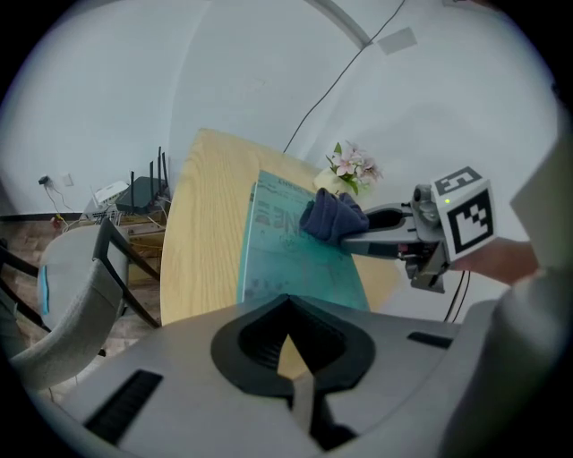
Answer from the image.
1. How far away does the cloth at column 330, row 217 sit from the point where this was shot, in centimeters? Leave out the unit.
16.3
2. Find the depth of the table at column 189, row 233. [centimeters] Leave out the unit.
14.2
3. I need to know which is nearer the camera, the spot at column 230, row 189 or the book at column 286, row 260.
book at column 286, row 260
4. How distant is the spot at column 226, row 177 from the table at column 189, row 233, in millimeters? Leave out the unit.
147
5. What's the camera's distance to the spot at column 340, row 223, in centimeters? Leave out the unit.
16.2
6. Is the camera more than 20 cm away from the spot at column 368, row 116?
yes
